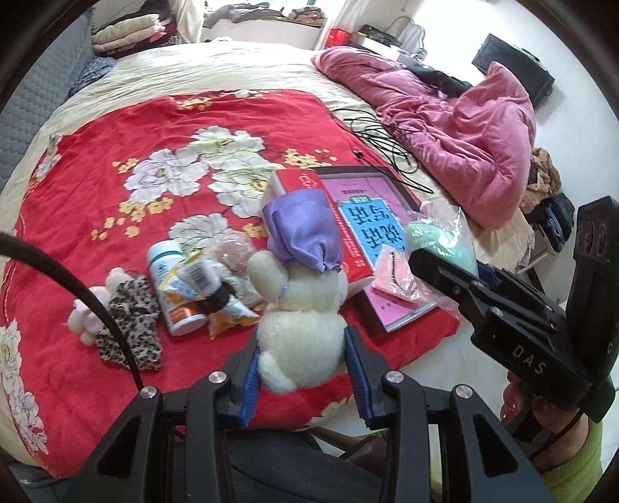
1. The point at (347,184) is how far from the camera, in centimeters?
45.0 cm
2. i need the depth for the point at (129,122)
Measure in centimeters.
37.6 cm
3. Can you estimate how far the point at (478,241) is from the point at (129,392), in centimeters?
79.4 cm
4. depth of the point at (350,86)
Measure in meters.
0.795 m
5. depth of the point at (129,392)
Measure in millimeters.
185 mm
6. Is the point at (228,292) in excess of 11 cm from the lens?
Yes
